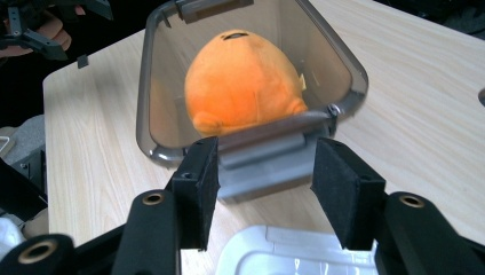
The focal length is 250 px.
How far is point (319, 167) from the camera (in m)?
0.10
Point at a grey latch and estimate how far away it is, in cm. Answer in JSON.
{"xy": [263, 159], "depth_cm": 16.7}
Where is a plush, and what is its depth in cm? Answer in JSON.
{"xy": [240, 80], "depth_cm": 22.7}
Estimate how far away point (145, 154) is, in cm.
16.2
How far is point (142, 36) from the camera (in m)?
0.54
